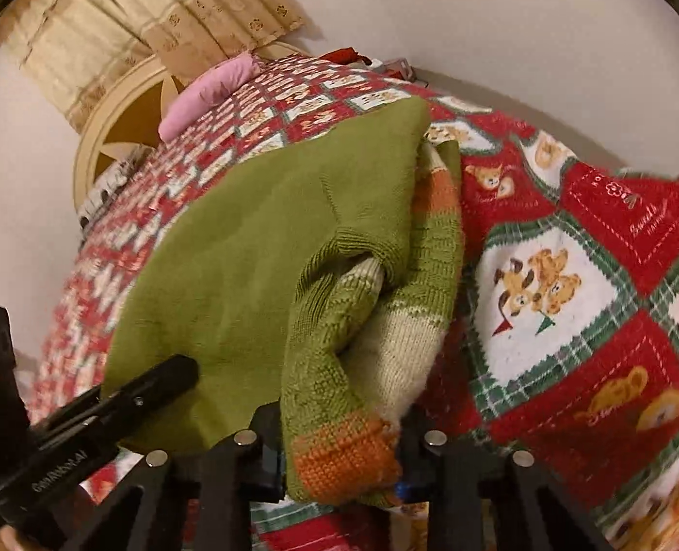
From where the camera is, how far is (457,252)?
0.12 meters

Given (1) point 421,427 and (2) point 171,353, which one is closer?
(1) point 421,427

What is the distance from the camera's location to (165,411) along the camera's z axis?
13.0 cm

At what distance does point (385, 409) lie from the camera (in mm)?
85

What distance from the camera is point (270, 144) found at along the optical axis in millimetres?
407

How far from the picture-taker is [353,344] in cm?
9.9

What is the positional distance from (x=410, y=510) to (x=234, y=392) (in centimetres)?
10.1

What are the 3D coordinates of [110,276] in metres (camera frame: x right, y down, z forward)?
(-0.487, -0.010, 0.498)

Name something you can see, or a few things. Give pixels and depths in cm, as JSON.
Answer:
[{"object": "sweater", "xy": [256, 261], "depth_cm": 15.8}]

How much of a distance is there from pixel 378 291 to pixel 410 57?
6.834 feet

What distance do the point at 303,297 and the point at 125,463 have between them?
0.862 ft

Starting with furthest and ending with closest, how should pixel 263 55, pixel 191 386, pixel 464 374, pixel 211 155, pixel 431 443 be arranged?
pixel 263 55, pixel 211 155, pixel 191 386, pixel 464 374, pixel 431 443

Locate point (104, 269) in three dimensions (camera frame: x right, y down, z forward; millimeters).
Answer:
(-588, -31, 575)

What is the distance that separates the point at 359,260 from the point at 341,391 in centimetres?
4.9

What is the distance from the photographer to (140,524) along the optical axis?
0.117 feet

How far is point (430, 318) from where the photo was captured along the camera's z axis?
0.10 m

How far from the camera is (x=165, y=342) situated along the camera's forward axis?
151 mm

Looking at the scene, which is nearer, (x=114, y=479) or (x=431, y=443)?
(x=431, y=443)
